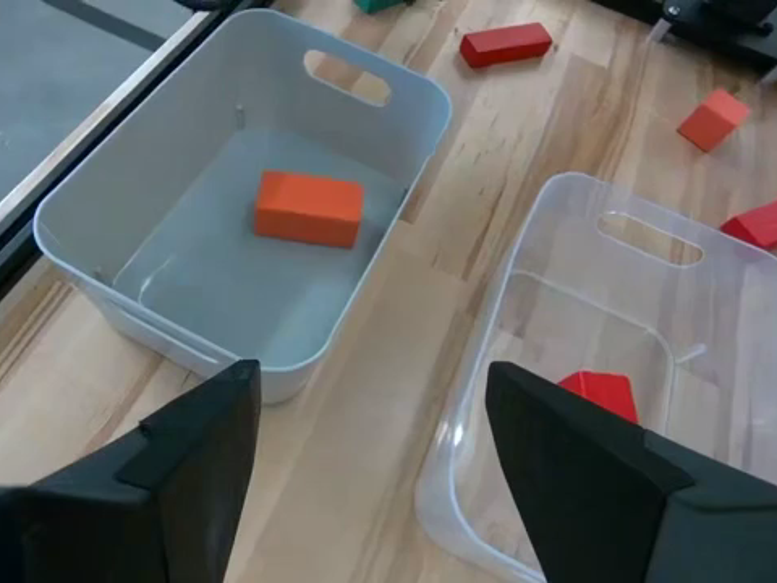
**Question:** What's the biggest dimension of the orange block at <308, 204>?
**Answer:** 61 mm.

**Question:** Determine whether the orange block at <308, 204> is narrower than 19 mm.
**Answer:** No.

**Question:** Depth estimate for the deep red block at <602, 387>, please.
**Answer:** 276 mm.

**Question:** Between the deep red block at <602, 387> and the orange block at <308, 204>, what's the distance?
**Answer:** 189 mm.

